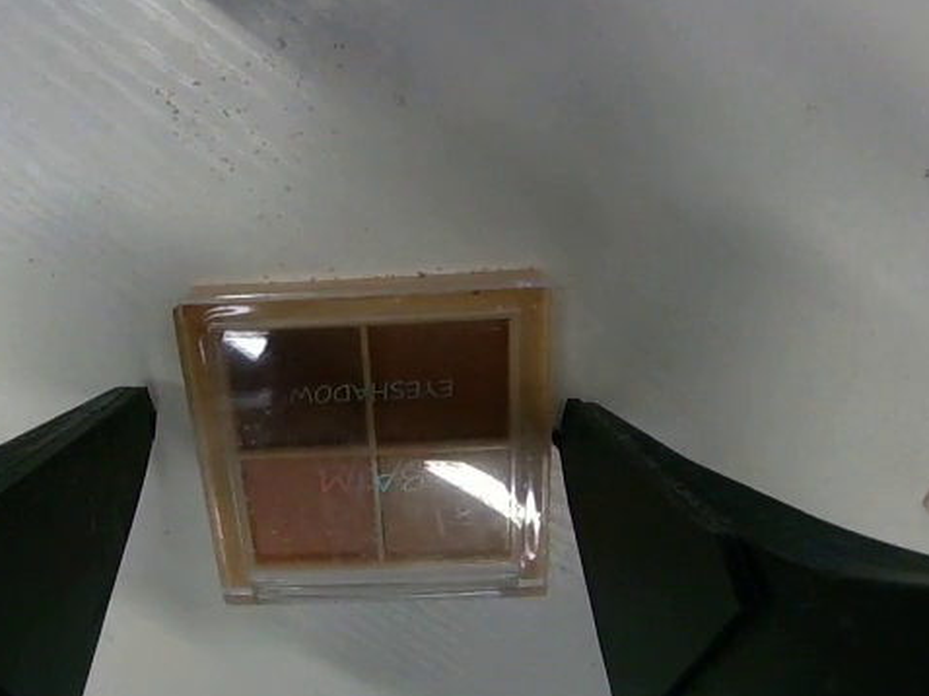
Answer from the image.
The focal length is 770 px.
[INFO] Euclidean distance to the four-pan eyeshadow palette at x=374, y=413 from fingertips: 0.5 cm
